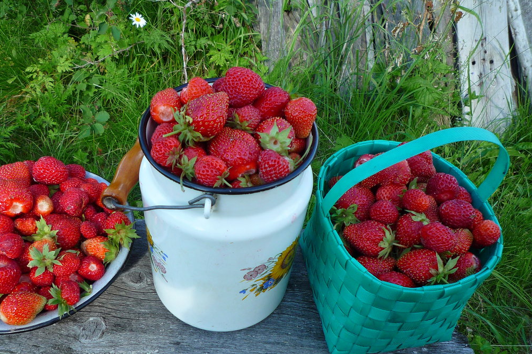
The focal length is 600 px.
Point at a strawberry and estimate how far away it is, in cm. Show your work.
Location: (425, 266)
Edges: (397, 261), (453, 271)
Span in pixels = sqrt((453 - 397)^2 + (271 - 261)^2) = 57 px
Real span ≈ 4.7 cm
Distance = focal length * real span / span in pixels = 600 * 4.7 / 57 = 49.5 cm
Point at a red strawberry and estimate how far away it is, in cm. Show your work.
Location: (201, 117)
Edges: (178, 137), (227, 97)
Span in pixels = sqrt((227 - 178)^2 + (137 - 97)^2) = 63 px
Real span ≈ 4.7 cm
Distance = focal length * real span / span in pixels = 600 * 4.7 / 63 = 44.8 cm
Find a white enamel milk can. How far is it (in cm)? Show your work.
Location: (219, 239)
Edges: (120, 165), (284, 289)
Span in pixels = sqrt((284 - 120)^2 + (289 - 165)^2) = 206 px
Real span ≈ 16.6 cm
Distance = focal length * real span / span in pixels = 600 * 16.6 / 206 = 48.3 cm
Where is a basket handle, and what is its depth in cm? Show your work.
Location: (420, 148)
Edges: (318, 180), (504, 148)
Span in pixels = sqrt((504 - 318)^2 + (180 - 148)^2) = 189 px
Real span ≈ 15.2 cm
Distance = focal length * real span / span in pixels = 600 * 15.2 / 189 = 48.3 cm
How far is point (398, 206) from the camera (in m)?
0.557
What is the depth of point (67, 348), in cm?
55.7
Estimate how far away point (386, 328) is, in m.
0.513
